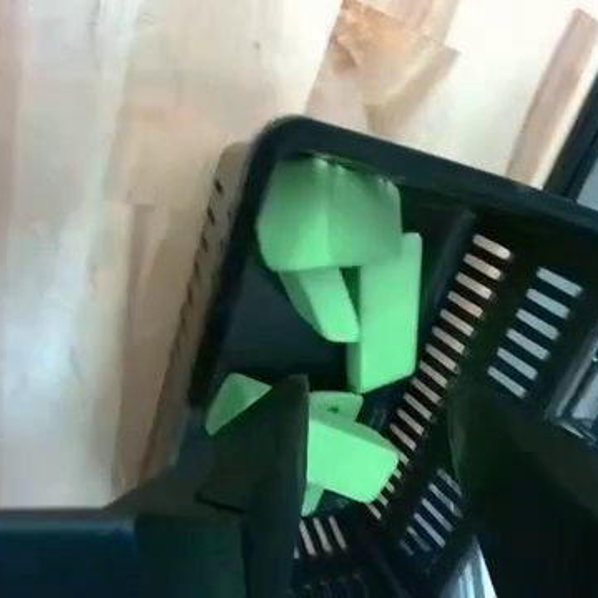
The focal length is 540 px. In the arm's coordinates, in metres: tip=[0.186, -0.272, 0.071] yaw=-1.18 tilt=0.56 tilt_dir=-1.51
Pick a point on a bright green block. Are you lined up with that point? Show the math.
Bright green block: at (316, 289)
Spot straight below the gripper: (259, 282)
Gap right in the image ≈ 0.009 m
Gap up in the image ≈ 0.003 m
Image right, in the arm's axes = (cos(yaw), sin(yaw)) = (cos(-1.18), sin(-1.18)) = (0.381, -0.925)
Image up, in the arm's axes = (-sin(yaw), cos(yaw)) = (0.925, 0.381)
Move = gap right · image right + gap up · image up = 0.009 · (0.381, -0.925) + 0.003 · (0.925, 0.381) = (0.006, -0.007) m
Goal = tip + move = (0.186, -0.272) + (0.006, -0.007) = (0.192, -0.279) m
Distance to move = √(0.006² + (-0.007)²) = 0.009 m
Lined up (within 0.02 m)? 0.009 < 0.02, so yes
